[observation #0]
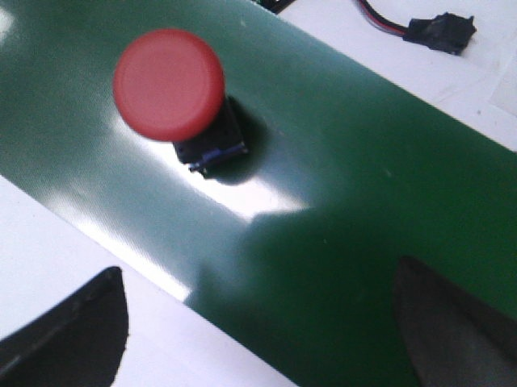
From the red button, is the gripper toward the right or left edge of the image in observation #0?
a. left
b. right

b

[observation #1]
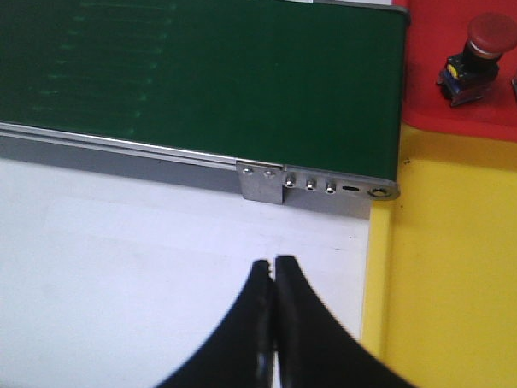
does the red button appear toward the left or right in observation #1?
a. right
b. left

a

